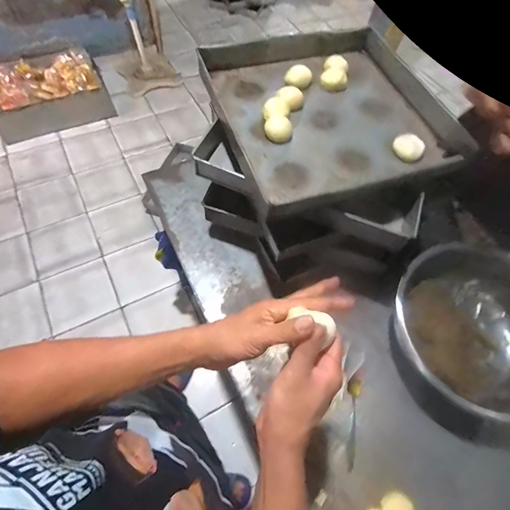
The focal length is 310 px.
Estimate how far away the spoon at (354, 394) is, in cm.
64.9
